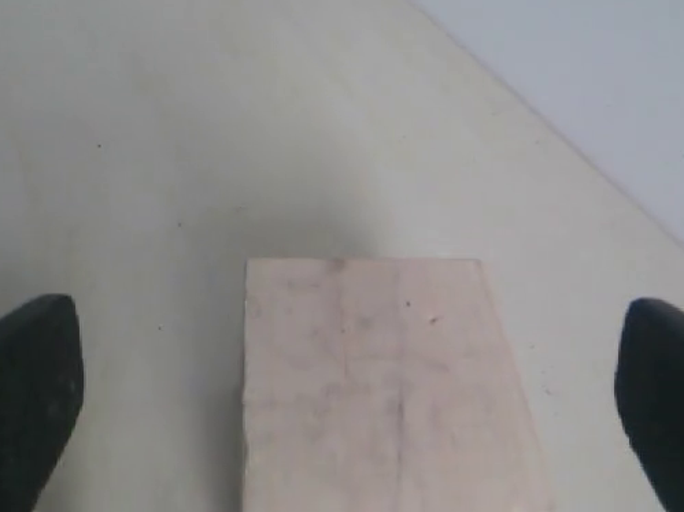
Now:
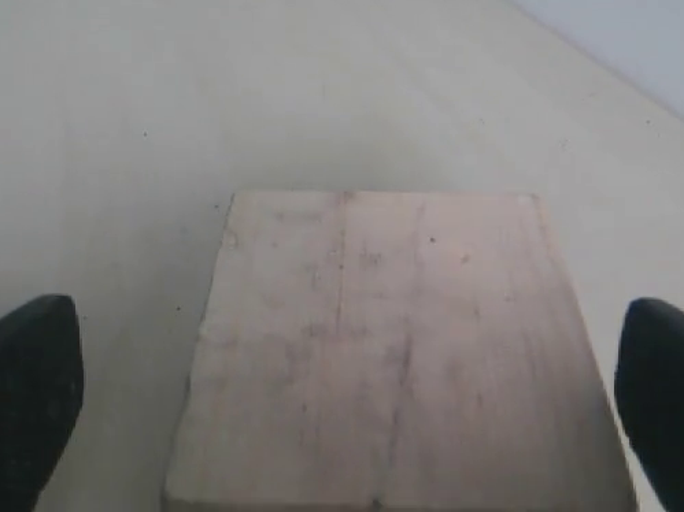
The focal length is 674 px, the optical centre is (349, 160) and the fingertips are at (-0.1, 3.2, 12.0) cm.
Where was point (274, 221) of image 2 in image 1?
[285, 289]
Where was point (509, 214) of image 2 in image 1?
[460, 279]
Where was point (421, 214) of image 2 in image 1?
[397, 280]
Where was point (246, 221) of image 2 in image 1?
[262, 289]
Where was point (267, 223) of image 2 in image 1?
[280, 291]
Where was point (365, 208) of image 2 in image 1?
[354, 276]
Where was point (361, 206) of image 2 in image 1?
[350, 273]
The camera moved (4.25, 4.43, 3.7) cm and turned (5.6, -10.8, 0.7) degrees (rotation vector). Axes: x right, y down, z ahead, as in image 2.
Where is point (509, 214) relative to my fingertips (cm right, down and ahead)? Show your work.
In image 1: (460, 279)
Lens distortion: small
Without the rotation = (460, 279) rotated by (-5.6, 10.8, -0.7) degrees = (603, 354)
Disparity in y = 354 - 214 = 140 px
Pixels from centre = 354 - 160 = 194 px
Depth = (focal length * move down - pixels from centre * move ahead) / disparity = (674 * 4.43 - 194 * 3.7) / 140 = (2985.82 - 717.8) / 140 = 2268.02 / 140 = 16.2 cm
Right of the camera = (x - centre x) * depth / focal length = (509 - 349) * 16.2 / 674 = 3.8 cm
Down from the camera = (y - centre y) * depth / focal length = (214 - 160) * 16.2 / 674 = 1.3 cm
Offset = (right, down, depth) - fingertips = (3.8, 1.3, 16.2) - (-0.1, 3.2, 12.0) = (3.9, -1.9, 4.2) cm
Between the fingers? no
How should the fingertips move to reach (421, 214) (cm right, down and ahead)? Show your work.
In image 1: (397, 280)
Lens distortion: small
Without the rotation = (397, 280) rotated by (-5.6, 10.8, -0.7) degrees = (533, 353)
Disparity in y = 353 - 214 = 139 px
Pixels from centre = 353 - 160 = 193 px
Depth = (focal length * move down - pixels from centre * move ahead) / disparity = (674 * 4.43 - 193 * 3.7) / 139 = (2985.82 - 714.1) / 139 = 2271.72 / 139 = 16.3 cm
Right of the camera = (x - centre x) * depth / focal length = (421 - 349) * 16.3 / 674 = 1.7 cm
Down from the camera = (y - centre y) * depth / focal length = (214 - 160) * 16.3 / 674 = 1.3 cm
Offset = (right, down, depth) - fingertips = (1.7, 1.3, 16.3) - (-0.1, 3.2, 12.0) = (1.8, -1.9, 4.3) cm
Between the fingers? no
